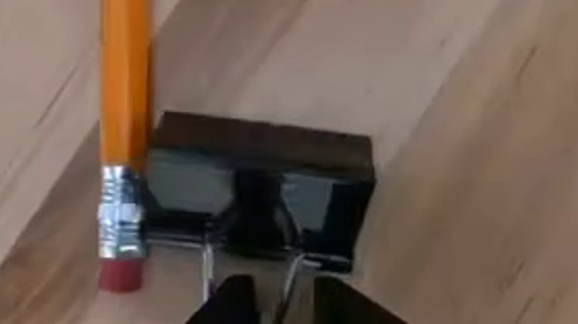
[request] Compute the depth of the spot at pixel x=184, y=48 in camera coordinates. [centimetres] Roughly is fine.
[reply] ~8 centimetres
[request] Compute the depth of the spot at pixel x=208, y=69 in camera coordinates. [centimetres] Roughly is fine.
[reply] ~8 centimetres
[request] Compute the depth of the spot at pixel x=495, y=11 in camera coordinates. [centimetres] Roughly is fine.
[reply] ~9 centimetres
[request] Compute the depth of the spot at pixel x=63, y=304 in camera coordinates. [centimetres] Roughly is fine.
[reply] ~8 centimetres
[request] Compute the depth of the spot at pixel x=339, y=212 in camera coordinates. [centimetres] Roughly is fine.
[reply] ~8 centimetres
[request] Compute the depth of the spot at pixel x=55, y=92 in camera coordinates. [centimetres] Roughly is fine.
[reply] ~8 centimetres
